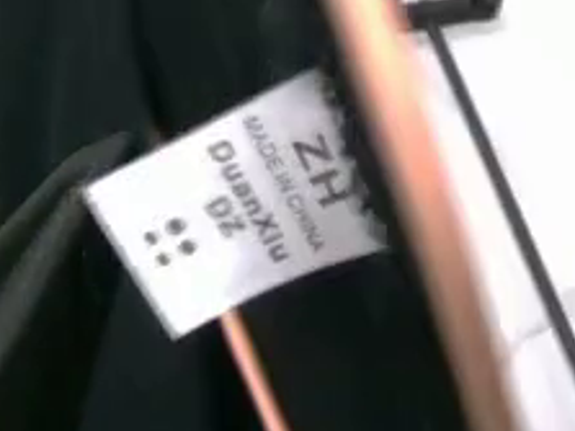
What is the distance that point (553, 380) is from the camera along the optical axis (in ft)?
3.647

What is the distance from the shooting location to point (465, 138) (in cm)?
121.0

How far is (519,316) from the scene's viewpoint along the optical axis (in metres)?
1.133

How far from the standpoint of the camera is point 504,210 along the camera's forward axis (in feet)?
3.875

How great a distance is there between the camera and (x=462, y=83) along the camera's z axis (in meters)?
1.246

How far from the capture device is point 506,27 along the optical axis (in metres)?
1.302
